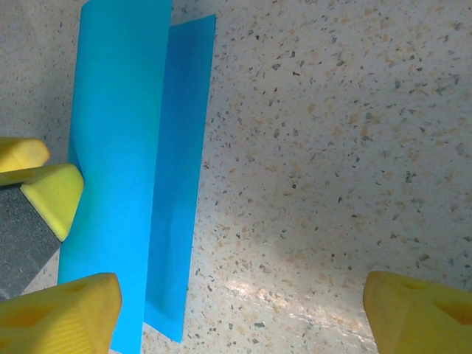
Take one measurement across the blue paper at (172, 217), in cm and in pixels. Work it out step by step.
Real span ≈ 19.4 cm
Opposite edges: (160, 331), (193, 21)
Span in pixels = √((193 - 160)² + (331 - 21)²) = 312 px
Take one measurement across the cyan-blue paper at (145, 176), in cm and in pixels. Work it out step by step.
Real span ≈ 6.6 cm
Opposite edges: (80, 170), (197, 181)
Span in pixels = √((197 - 80)² + (181 - 170)²) = 118 px
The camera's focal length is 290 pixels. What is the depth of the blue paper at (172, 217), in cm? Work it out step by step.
Distance = focal length × real span / span in pixels = 290 × 19.4 / 312 = 18.0 cm
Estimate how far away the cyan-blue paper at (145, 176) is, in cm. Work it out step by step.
Distance = focal length × real span / span in pixels = 290 × 6.6 / 118 = 16.2 cm
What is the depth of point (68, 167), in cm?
15.2
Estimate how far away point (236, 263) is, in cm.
15.4
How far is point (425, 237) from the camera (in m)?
0.109
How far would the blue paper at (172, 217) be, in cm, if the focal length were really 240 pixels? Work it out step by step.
Distance = focal length × real span / span in pixels = 240 × 19.4 / 312 = 14.9 cm
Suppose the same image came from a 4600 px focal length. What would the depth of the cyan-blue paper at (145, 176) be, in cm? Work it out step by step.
Distance = focal length × real span / span in pixels = 4600 × 6.6 / 118 = 257.3 cm
